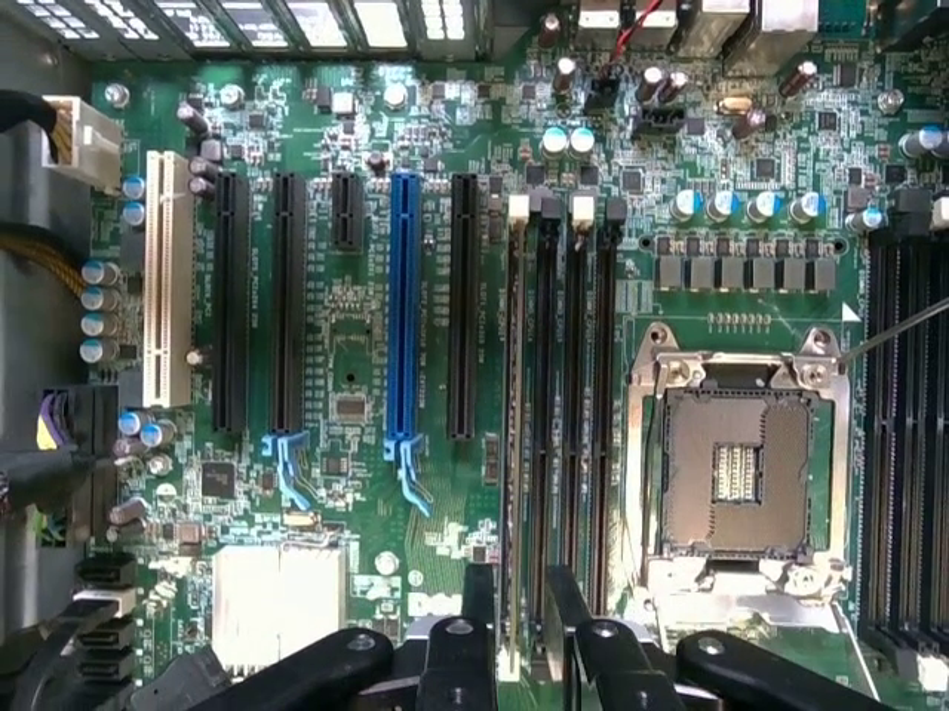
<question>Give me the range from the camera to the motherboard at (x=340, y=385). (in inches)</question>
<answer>about 8.2in</answer>
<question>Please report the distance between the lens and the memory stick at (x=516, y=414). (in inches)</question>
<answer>about 8.0in</answer>
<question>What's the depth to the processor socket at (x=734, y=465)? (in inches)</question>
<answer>about 8.0in</answer>
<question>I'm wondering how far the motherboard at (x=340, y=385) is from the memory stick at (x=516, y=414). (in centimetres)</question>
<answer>about 6.3cm</answer>
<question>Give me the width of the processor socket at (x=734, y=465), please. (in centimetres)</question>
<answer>about 4.9cm</answer>
